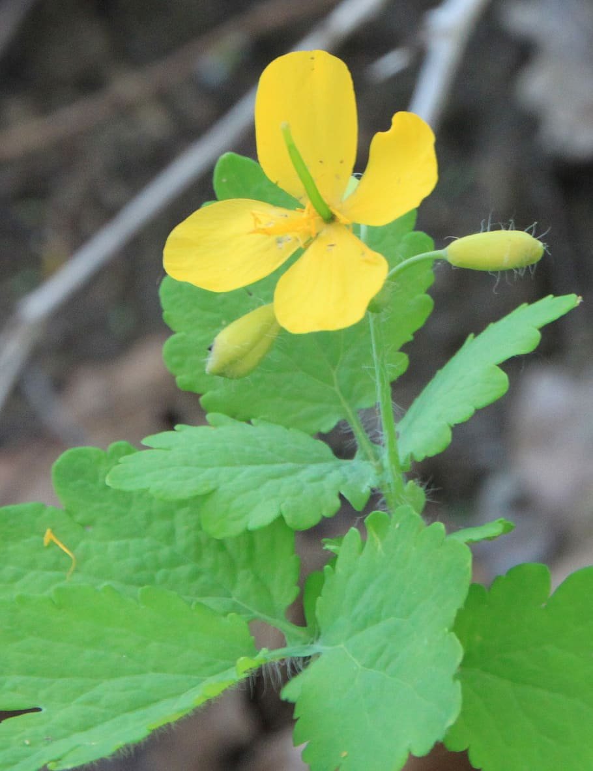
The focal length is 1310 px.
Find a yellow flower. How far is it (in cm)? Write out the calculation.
Location: (326, 215)
Endpoints: (275, 315), (349, 74)
Size in pixels = sqrt((349 - 275)^2 + (315 - 74)^2) = 252 px
True size: about 2.0 cm
Depth = focal length * true size / size in pixels = 1310 * 2.0 / 252 = 10.4 cm
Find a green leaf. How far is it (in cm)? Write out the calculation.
Location: (297, 360)
Endpoints: (174, 374), (426, 316)
Size in pixels = sqrt((426 - 174)^2 + (374 - 316)^2) = 259 px
True size: about 2.2 cm
Depth = focal length * true size / size in pixels = 1310 * 2.2 / 259 = 11.1 cm
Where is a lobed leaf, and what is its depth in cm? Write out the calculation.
Location: (246, 476)
Endpoints: (116, 466), (371, 485)
Size in pixels = sqrt((371 - 116)^2 + (485 - 466)^2) = 256 px
True size: about 2.0 cm
Depth = focal length * true size / size in pixels = 1310 * 2.0 / 256 = 10.2 cm
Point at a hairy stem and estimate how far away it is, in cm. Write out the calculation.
Location: (387, 420)
Endpoints: (375, 313), (396, 508)
Size in pixels = sqrt((396 - 375)^2 + (508 - 313)^2) = 196 px
True size: about 1.5 cm
Depth = focal length * true size / size in pixels = 1310 * 1.5 / 196 = 10.0 cm
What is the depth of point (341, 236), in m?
0.10
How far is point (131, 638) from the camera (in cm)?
9.9
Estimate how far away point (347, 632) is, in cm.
9.7
